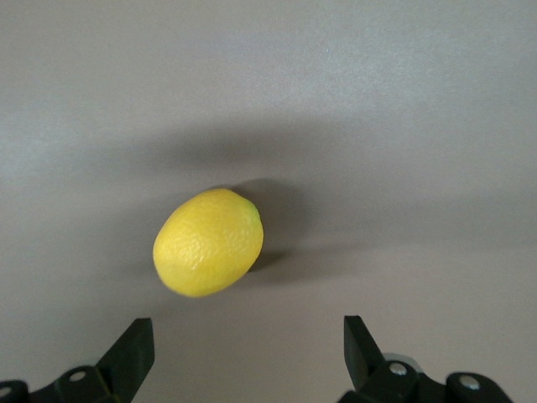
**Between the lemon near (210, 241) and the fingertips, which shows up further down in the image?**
the fingertips

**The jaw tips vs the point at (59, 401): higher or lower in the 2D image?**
higher

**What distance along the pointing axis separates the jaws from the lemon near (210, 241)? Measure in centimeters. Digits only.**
3.8

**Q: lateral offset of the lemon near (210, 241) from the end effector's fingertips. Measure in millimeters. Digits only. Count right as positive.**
-26

